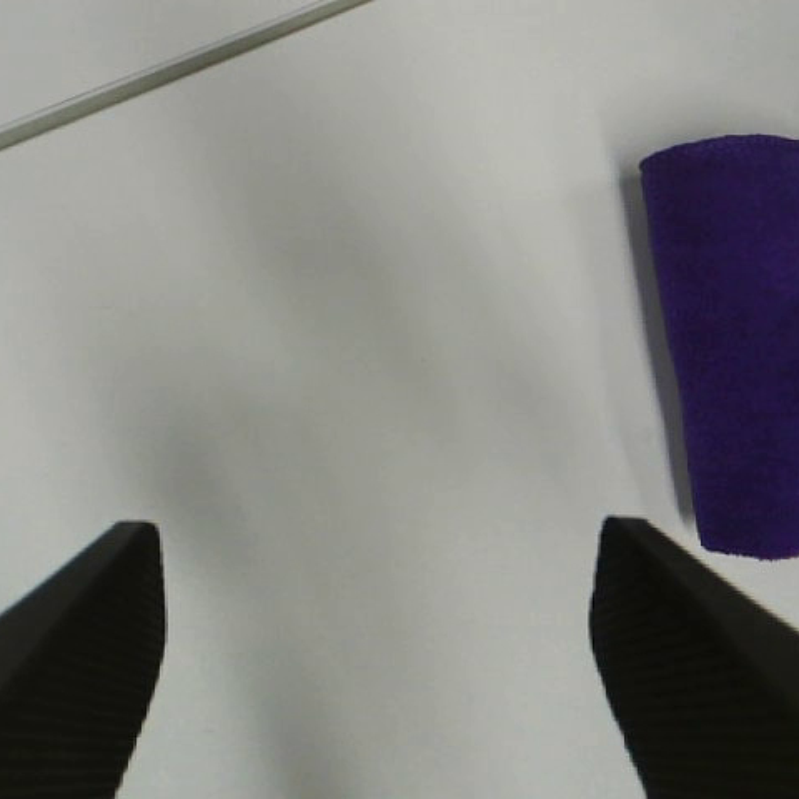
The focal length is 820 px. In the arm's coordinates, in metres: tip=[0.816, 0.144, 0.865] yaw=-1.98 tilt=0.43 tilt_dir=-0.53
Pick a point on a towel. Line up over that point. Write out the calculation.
Towel: pixel (779, 333)
Going straight down, the gripper lands at: (344, 491)
Gap right in the image ≈ 0.139 m
Gap up in the image ≈ 0.052 m
Image right, in the arm's axes = (cos(yaw), sin(yaw)) = (cos(-1.98), sin(-1.98)) = (-0.398, -0.917)
Image up, in the arm's axes = (-sin(yaw), cos(yaw)) = (0.917, -0.398)
Move = gap right × image right + gap up × image up = 0.139 × (-0.398, -0.917) + 0.052 × (0.917, -0.398) = (-0.008, -0.148) m
Target = tip + move = (0.816, 0.144) + (-0.008, -0.148) = (0.808, -0.004) m
Length of the move = √((-0.008)² + (-0.148)²) = 0.148 m
Lined up before the move (within 0.02 m)? 0.148 ≥ 0.02, so no
